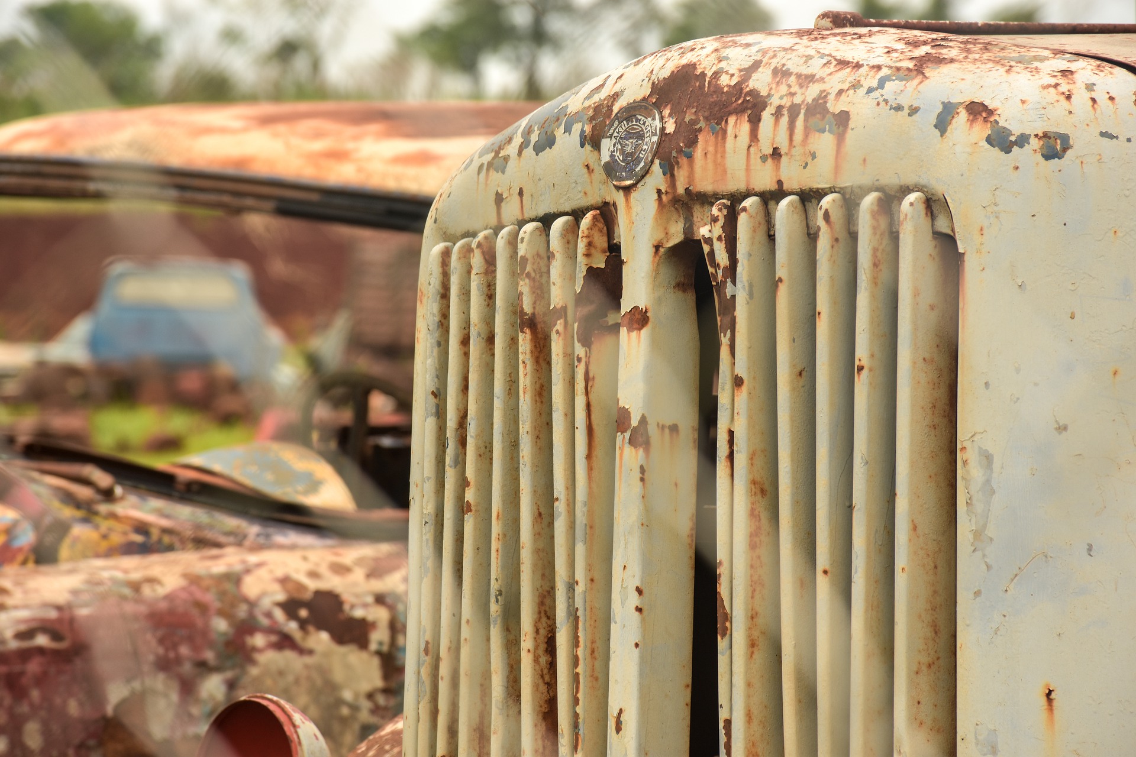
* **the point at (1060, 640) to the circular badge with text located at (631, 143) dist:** 49 cm.
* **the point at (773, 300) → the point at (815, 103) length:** 15 cm.
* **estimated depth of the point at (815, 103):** 120 cm.
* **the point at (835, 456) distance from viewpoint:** 119 cm.
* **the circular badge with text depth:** 128 cm.
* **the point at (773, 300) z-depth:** 122 cm.
